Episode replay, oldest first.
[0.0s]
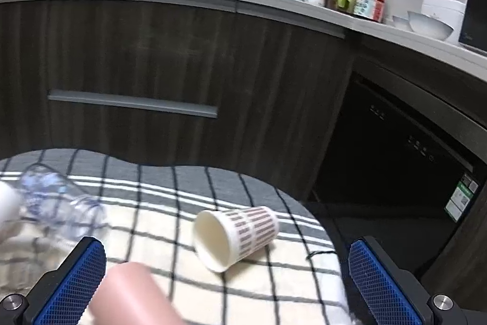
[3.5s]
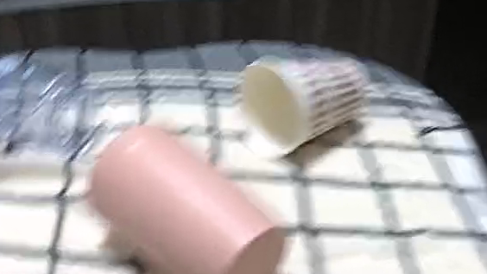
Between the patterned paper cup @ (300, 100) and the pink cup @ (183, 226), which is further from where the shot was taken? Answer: patterned paper cup
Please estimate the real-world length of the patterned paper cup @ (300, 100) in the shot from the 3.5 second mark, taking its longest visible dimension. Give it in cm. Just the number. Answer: 10.3
